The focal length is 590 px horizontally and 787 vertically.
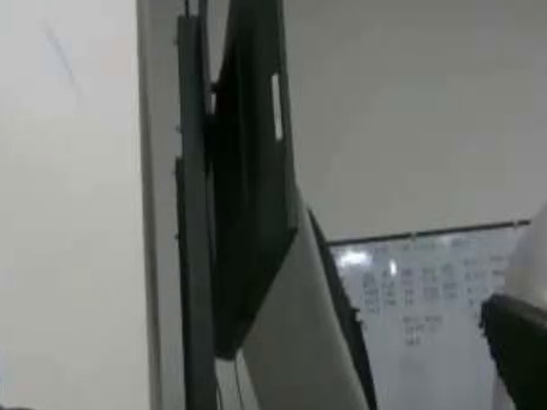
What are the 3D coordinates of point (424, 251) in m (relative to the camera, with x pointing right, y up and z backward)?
(0.713, -0.177, -2.949)

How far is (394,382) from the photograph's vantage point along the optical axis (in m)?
2.771

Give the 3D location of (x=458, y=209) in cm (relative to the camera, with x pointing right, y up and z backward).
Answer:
(96.4, -2.9, -329.5)

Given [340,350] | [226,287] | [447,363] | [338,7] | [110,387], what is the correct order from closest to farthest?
1. [110,387]
2. [226,287]
3. [340,350]
4. [447,363]
5. [338,7]

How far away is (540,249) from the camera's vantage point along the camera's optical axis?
57.12 inches

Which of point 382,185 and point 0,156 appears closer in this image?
point 0,156

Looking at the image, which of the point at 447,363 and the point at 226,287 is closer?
the point at 226,287

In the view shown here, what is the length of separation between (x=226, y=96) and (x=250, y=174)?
0.658 ft

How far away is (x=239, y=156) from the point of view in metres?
1.084

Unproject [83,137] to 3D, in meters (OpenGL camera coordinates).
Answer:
(-0.305, 0.082, -0.924)

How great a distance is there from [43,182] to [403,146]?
8.813 feet

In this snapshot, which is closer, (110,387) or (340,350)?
(110,387)

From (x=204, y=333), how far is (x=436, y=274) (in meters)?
2.110

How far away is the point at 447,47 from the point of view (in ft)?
11.751

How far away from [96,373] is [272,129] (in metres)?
0.385

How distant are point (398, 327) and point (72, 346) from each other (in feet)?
7.194

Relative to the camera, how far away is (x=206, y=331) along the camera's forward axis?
1016 mm

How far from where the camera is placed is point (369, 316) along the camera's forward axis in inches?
111.27

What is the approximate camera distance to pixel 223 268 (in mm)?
1199

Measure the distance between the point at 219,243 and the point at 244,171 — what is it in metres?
0.206

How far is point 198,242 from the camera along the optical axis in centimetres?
105.0

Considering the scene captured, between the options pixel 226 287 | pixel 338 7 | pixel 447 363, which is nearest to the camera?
pixel 226 287

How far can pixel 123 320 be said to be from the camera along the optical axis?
0.864 m
